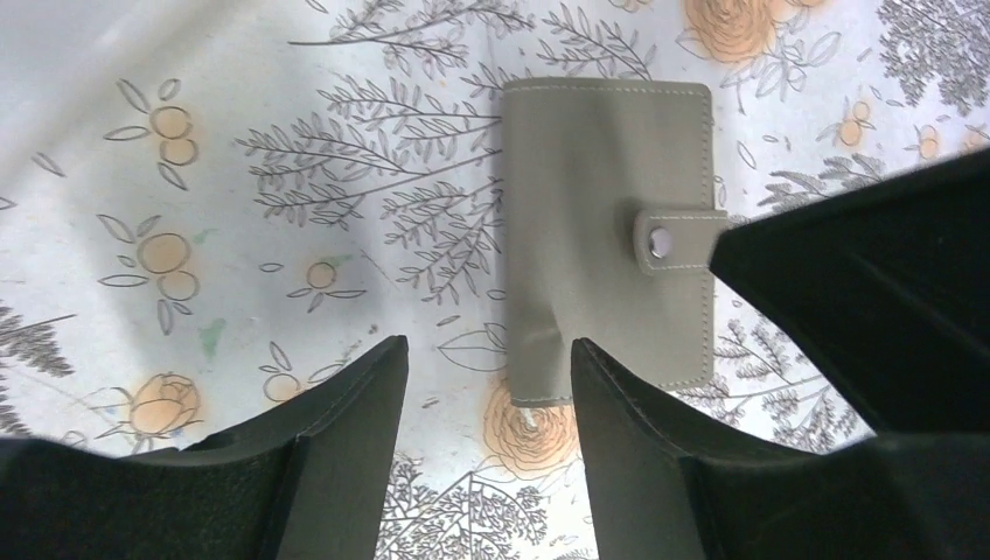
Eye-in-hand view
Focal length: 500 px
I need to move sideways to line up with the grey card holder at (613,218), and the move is 4.3 cm right.
